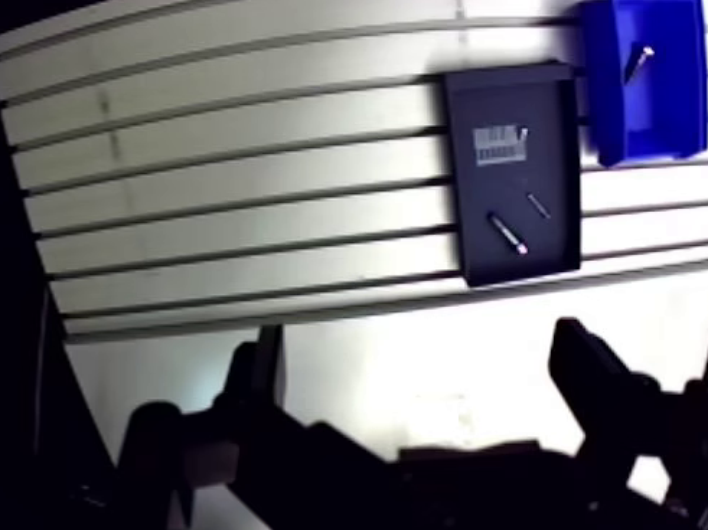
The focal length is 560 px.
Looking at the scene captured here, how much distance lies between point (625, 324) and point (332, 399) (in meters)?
0.351

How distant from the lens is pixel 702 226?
55.9 cm

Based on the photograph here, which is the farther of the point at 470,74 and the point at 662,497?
the point at 662,497

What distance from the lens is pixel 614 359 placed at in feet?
0.461

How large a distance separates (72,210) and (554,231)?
0.501m

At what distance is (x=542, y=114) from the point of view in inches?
19.67

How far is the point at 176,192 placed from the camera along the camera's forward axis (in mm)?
521

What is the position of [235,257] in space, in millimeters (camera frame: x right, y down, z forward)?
(-119, -8, 551)

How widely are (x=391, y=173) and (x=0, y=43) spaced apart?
42.6 centimetres

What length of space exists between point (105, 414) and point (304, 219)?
1.139 feet

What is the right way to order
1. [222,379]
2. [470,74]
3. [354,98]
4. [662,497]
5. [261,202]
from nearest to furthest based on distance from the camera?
1. [470,74]
2. [354,98]
3. [261,202]
4. [222,379]
5. [662,497]

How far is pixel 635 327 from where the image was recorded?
0.593 meters

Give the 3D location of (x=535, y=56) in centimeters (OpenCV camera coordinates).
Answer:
(17.5, -19.8, 48.2)

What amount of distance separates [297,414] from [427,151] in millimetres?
323

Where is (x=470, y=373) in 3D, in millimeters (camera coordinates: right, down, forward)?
(131, 121, 602)

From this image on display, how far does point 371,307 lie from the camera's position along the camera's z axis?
22.73 inches

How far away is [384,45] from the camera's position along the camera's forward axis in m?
0.476

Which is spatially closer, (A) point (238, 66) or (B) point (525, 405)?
(A) point (238, 66)

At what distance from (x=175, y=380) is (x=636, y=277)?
1.761 feet

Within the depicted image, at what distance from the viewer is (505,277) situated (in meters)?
0.556

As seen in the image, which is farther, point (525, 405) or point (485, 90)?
point (525, 405)

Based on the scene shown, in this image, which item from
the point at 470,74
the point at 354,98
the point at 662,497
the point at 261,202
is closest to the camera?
the point at 470,74

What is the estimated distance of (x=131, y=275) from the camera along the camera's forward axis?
1.814 ft
